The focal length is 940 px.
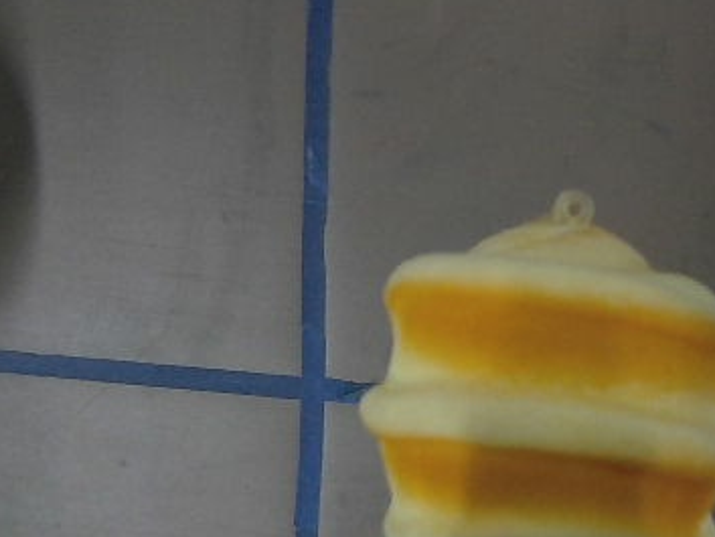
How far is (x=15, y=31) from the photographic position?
0.392m

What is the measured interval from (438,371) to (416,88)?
22.9 centimetres

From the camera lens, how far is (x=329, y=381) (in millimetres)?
389

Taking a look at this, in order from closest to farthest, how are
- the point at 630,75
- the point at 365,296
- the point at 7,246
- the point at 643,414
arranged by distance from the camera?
the point at 643,414, the point at 630,75, the point at 365,296, the point at 7,246

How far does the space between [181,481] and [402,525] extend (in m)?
0.277

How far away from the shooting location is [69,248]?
402 millimetres

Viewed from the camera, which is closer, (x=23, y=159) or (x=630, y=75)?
(x=630, y=75)

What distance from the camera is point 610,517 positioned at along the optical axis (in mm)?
140

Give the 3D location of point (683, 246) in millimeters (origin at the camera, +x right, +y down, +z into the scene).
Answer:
(125, -9, 352)

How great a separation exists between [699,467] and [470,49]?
249mm

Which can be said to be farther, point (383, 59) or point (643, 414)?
point (383, 59)

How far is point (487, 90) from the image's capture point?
35.8 cm

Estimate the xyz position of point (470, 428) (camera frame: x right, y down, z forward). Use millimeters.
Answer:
(18, 25, 145)

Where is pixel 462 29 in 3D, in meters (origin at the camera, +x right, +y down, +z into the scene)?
(0.040, -0.090, 0.357)

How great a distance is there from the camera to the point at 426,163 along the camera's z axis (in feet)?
1.205

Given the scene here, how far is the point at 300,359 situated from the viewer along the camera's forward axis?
15.37 inches

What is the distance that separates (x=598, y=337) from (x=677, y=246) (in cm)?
22.9

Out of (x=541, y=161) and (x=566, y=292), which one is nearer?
(x=566, y=292)

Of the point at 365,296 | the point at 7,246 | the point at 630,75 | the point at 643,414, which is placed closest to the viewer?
the point at 643,414

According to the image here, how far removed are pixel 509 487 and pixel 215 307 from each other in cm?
26.4

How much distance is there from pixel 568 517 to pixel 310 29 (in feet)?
0.876

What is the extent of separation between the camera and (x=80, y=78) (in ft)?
1.279

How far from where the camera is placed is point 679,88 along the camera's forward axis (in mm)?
344
